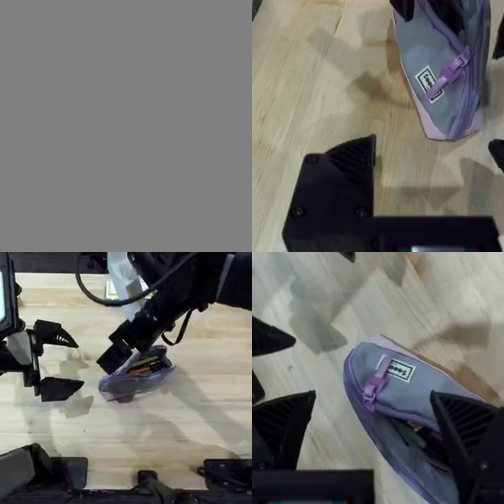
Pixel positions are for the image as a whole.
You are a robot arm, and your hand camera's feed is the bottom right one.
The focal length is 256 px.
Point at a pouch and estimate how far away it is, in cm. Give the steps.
Position in the image: (402, 398)
Edges: (383, 456), (444, 372)
Span in pixels = sqrt((444 - 383)^2 + (456 - 372)^2) = 104 px
Real span: about 10.7 cm
Depth = focal length * real span / span in pixels = 256 * 10.7 / 104 = 26.3 cm
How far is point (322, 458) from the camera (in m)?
0.394
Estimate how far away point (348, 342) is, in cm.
34.5
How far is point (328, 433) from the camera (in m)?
0.382
